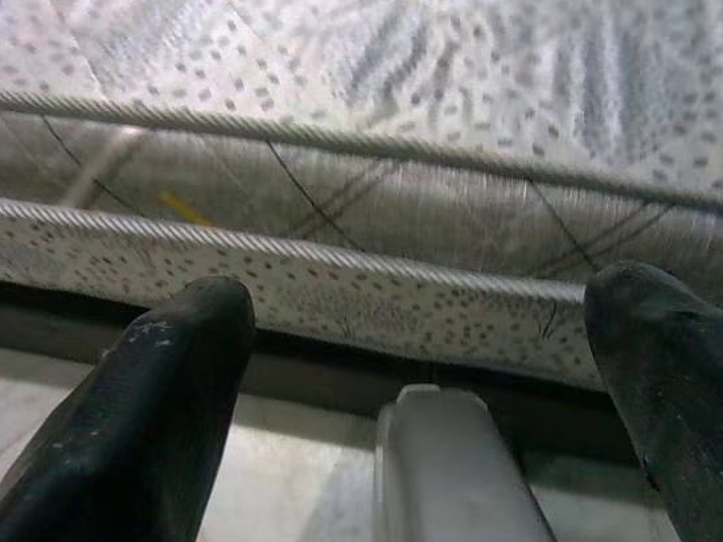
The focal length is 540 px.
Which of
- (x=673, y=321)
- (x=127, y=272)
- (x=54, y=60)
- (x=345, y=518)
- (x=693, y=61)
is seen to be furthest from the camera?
(x=345, y=518)

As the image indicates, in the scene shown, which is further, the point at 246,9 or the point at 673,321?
the point at 246,9

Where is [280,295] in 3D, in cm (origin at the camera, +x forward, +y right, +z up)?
(40.5, -6.0, -1.9)

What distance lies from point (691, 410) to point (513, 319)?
292mm

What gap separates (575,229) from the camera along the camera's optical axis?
0.28 metres

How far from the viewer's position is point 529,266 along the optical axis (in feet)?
0.99

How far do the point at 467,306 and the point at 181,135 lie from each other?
0.677ft

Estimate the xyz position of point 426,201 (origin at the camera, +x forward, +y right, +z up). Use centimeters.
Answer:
(29.7, 3.6, 3.8)

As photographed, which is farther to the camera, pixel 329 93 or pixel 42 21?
pixel 42 21

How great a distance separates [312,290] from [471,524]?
212mm

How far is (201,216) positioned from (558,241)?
8.68 inches

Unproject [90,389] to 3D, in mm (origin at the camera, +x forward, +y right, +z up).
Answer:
(63, -31, -14)

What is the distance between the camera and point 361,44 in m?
0.34

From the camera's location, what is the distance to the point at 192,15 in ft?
1.21

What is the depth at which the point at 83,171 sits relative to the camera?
0.35m

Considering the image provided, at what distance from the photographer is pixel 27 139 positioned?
0.35 m

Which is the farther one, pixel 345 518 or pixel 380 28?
pixel 345 518

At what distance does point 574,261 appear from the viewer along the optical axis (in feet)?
0.96

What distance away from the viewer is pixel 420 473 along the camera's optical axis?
233mm

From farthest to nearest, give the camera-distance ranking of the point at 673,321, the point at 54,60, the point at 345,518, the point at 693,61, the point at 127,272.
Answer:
the point at 345,518
the point at 127,272
the point at 54,60
the point at 693,61
the point at 673,321

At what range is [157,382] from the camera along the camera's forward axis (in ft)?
0.21

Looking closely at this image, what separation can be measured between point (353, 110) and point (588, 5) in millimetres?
177

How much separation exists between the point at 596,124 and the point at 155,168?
263 mm
